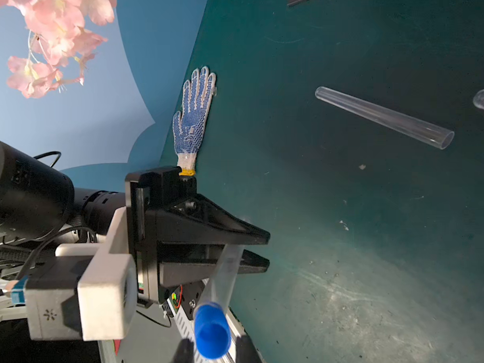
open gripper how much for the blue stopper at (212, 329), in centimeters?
Maybe 1.4 centimeters.
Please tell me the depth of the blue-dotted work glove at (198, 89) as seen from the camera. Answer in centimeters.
56.8 centimeters, roughly.
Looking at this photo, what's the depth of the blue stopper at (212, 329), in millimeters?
About 108 millimeters from the camera.
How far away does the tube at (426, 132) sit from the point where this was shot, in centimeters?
Around 24.0 centimeters.
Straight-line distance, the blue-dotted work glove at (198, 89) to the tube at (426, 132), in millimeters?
Around 428 millimeters.
